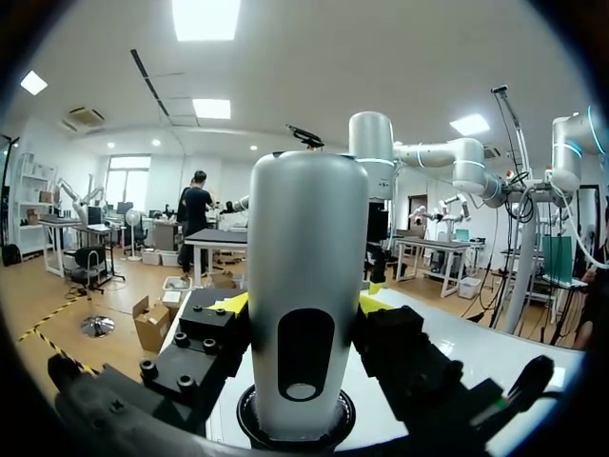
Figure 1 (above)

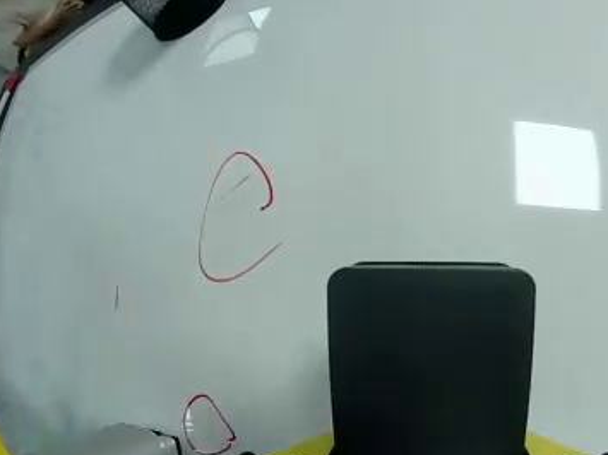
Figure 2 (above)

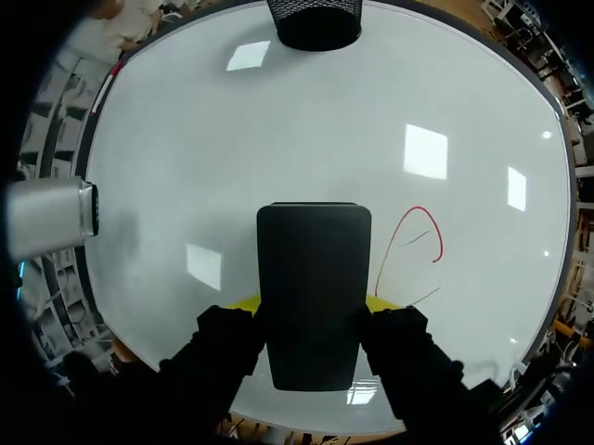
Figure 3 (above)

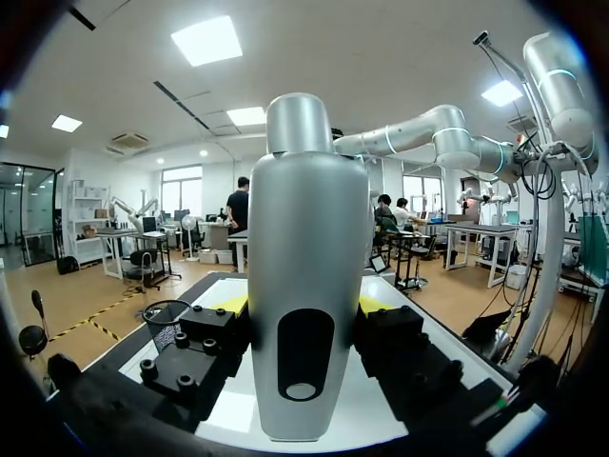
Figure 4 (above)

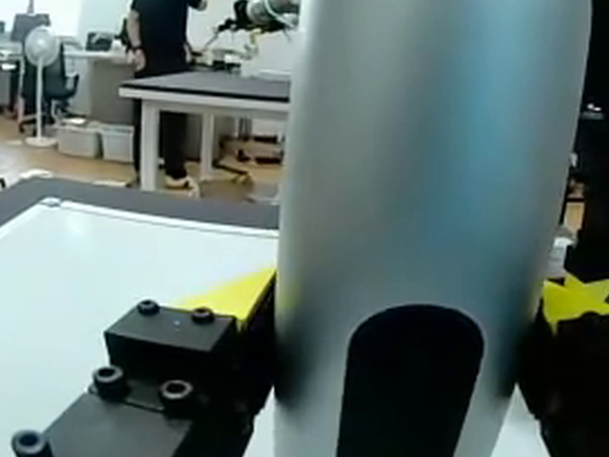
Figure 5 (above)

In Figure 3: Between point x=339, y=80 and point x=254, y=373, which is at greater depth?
point x=254, y=373
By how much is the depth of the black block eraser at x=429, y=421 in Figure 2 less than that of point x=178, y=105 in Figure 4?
2.09 m
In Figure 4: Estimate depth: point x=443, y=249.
3.47 m
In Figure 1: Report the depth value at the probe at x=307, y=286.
0.07 m
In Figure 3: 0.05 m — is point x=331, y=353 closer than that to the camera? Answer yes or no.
no
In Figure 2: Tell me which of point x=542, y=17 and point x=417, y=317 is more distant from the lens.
point x=542, y=17
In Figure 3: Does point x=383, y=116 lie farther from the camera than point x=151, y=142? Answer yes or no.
no
